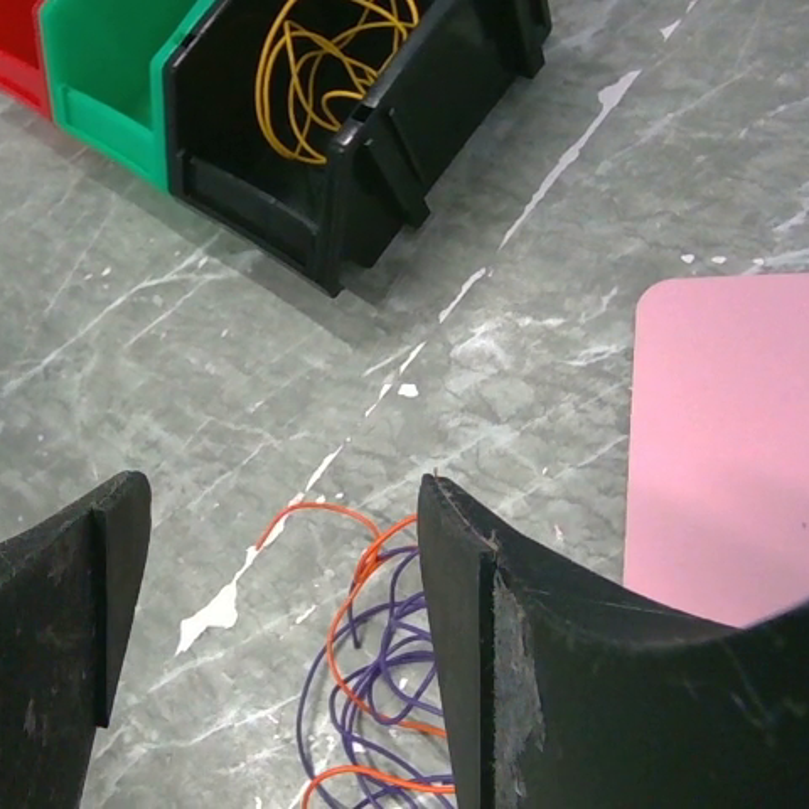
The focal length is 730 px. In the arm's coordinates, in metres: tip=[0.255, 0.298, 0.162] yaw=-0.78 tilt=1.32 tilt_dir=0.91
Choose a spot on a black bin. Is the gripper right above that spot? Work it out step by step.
Black bin: pixel (324, 214)
Going straight down, the gripper lands at: (461, 602)
Offset right in the picture ≈ -0.030 m
Offset up in the picture ≈ 0.147 m
Picture right, in the arm's axes = (cos(yaw), sin(yaw)) = (cos(-0.78), sin(-0.78)) = (0.711, -0.703)
Picture up, in the arm's axes = (-sin(yaw), cos(yaw)) = (0.703, 0.711)
Move = offset right · picture right + offset up · picture up = -0.030 · (0.711, -0.703) + 0.147 · (0.703, 0.711) = (0.082, 0.126) m
New position = tip + move = (0.255, 0.298) + (0.082, 0.126) = (0.337, 0.424) m
Distance to move = √(0.082² + 0.126²) = 0.150 m
Lined up (within 0.02 m)? 0.150 ≥ 0.02, so no
